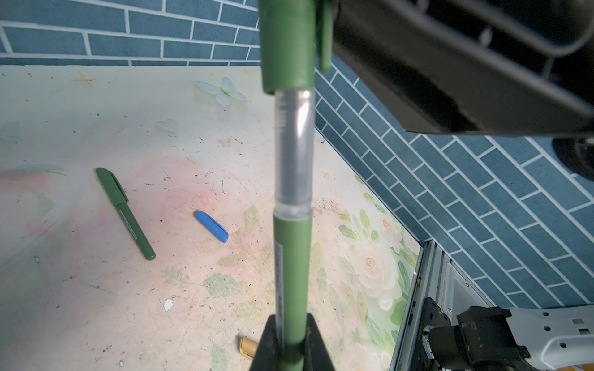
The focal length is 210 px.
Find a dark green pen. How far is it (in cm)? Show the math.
Pixel: (110, 183)
Endpoints: (101, 168), (152, 259)
Apparent size = √((152 - 101)² + (259 - 168)²) = 104 px
True size ≈ 14.1 cm
Distance from the camera = focal length × true size / apparent size = 210 × 14.1 / 104 = 28.5 cm
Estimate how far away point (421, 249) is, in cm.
59.9
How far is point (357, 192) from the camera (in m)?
0.569
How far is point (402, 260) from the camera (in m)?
0.515
